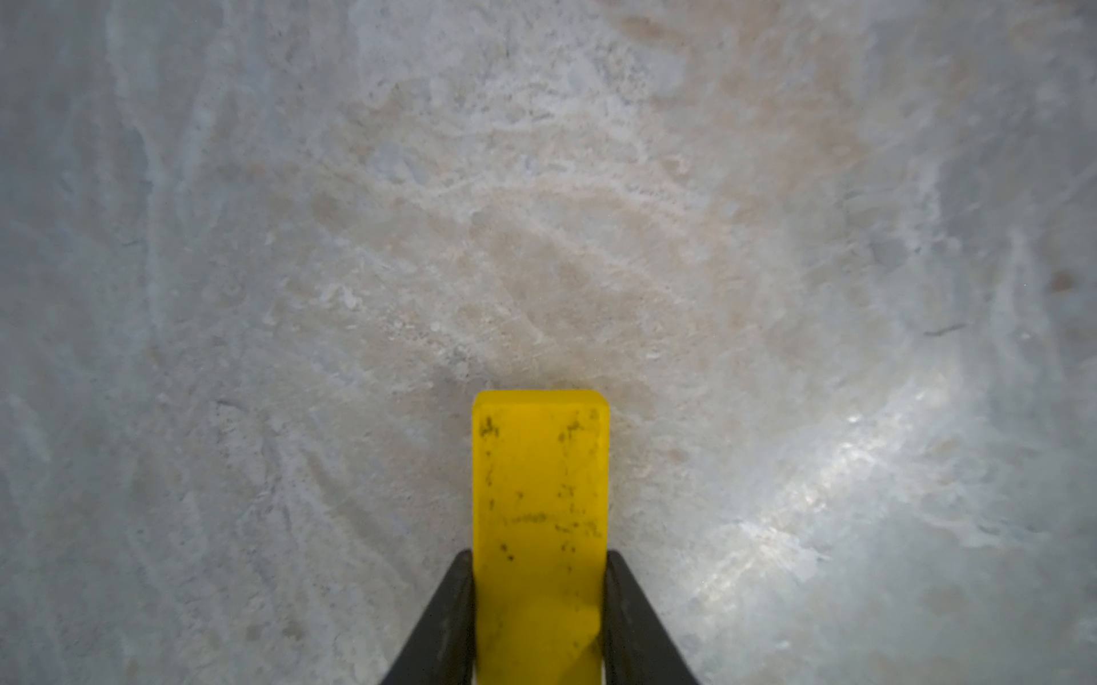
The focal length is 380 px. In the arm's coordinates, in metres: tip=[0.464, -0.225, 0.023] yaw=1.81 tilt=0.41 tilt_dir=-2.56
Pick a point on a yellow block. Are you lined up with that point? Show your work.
Yellow block: at (539, 431)
Where the gripper would land: (541, 565)
Offset right in the picture ~ 0.001 m
Offset up in the picture ~ 0.034 m
Picture right, in the arm's axes = (cos(yaw), sin(yaw)) = (cos(1.81), sin(1.81)) = (-0.237, 0.972)
Picture up, in the arm's axes = (-sin(yaw), cos(yaw)) = (-0.972, -0.237)
Move = offset right * picture right + offset up * picture up = 0.001 * (-0.237, 0.972) + 0.034 * (-0.972, -0.237) = (-0.033, -0.007) m
New position = tip + move = (0.464, -0.225) + (-0.033, -0.007) = (0.431, -0.232) m
Length of the move = sqrt((-0.033)**2 + (-0.007)**2) = 0.034 m
Lined up (within 0.02 m)? 0.034 >= 0.02, so no
